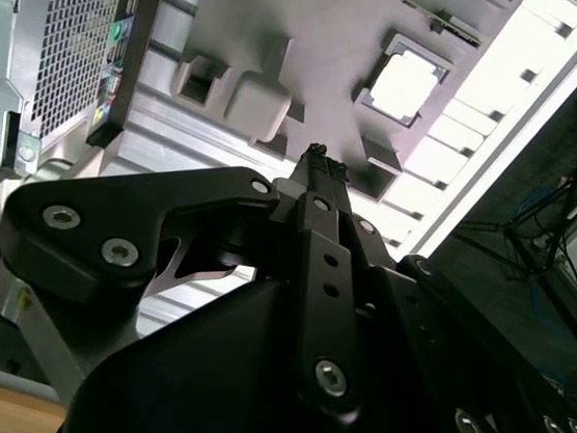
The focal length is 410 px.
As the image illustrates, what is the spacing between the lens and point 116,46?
30.1 cm

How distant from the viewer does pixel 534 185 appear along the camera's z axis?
1321 millimetres

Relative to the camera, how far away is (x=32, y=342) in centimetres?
7.4

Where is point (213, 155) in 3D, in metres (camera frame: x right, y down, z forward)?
(-0.071, -0.058, 0.391)

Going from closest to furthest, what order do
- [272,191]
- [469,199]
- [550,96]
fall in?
[272,191] → [550,96] → [469,199]

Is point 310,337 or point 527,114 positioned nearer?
point 310,337

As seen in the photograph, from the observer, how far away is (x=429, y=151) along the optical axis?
0.380m

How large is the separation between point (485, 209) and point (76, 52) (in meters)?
1.387

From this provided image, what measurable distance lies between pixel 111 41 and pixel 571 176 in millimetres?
1432

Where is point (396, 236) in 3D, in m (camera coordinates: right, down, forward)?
(0.114, 0.021, 0.435)

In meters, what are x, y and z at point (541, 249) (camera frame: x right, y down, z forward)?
(0.842, 0.111, 1.367)

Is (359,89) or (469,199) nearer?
(359,89)

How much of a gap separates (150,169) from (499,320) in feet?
5.440

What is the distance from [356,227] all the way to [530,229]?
141.9cm

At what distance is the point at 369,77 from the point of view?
0.337 meters

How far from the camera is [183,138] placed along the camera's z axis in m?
0.383

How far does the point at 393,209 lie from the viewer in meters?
0.418

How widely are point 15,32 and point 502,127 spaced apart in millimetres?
363

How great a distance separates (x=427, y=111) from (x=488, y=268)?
133.0cm

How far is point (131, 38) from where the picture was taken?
1.036 ft

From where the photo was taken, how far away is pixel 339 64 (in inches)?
13.09

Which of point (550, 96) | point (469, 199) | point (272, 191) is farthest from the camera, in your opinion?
point (469, 199)

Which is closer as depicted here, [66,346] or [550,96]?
[66,346]
